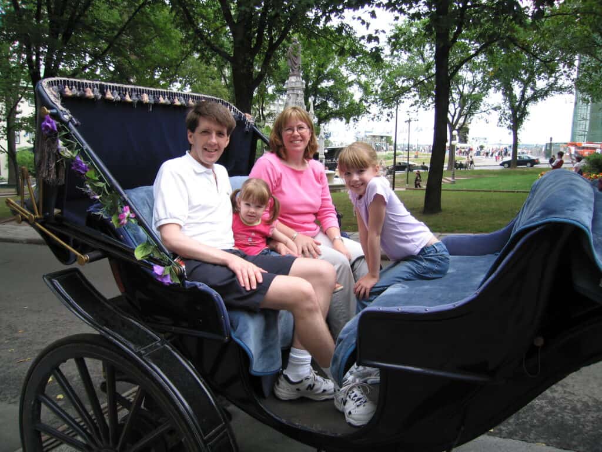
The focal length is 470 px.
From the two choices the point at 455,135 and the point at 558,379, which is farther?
the point at 455,135

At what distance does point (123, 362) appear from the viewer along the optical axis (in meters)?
1.82

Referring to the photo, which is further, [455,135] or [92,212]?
[455,135]

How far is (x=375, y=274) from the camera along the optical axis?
2.39 meters

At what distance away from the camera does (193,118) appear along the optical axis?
7.41ft

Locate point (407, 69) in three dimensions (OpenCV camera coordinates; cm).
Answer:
(728, -1065, 3241)

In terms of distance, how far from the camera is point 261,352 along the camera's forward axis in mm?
1904

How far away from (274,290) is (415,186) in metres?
24.2

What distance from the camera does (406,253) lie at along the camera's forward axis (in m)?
2.55

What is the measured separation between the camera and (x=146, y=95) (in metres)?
2.63

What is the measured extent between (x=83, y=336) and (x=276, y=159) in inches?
59.2

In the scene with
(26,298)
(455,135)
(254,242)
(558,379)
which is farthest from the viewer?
(455,135)

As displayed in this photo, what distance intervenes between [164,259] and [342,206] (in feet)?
37.1

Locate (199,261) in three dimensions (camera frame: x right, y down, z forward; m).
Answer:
(-0.44, 0.15, 2.08)

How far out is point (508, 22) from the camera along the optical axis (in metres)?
9.37

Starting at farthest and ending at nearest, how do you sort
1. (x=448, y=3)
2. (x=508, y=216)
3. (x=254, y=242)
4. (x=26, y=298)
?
1. (x=508, y=216)
2. (x=448, y=3)
3. (x=26, y=298)
4. (x=254, y=242)

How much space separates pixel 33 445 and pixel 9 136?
2026cm

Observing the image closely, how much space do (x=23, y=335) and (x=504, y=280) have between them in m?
4.43

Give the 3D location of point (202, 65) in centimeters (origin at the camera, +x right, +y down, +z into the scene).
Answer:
(-476, -777, 2295)

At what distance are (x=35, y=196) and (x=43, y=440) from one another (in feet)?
3.74

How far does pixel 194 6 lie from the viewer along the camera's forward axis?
10.5m

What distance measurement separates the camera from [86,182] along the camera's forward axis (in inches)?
76.1
